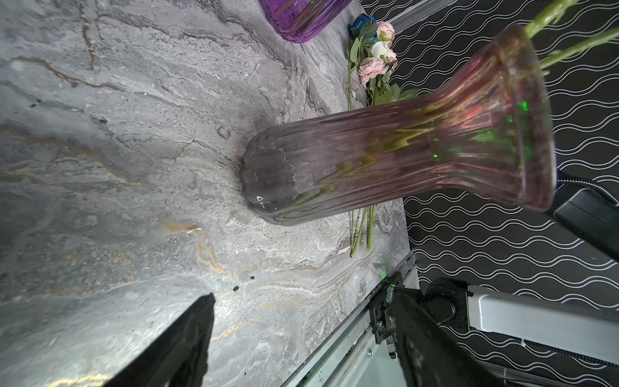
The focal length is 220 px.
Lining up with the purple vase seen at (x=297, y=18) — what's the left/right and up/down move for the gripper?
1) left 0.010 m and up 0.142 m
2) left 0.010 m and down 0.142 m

1

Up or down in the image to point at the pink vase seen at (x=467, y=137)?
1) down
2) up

2

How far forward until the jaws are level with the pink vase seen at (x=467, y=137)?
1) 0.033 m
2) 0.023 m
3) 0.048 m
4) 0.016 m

3

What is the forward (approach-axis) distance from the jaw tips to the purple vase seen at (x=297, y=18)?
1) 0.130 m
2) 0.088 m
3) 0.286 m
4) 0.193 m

3

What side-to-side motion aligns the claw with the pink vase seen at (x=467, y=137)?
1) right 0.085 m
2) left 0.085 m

1

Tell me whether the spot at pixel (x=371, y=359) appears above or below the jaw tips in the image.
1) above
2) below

2

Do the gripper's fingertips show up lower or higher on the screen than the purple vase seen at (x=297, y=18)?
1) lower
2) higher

1

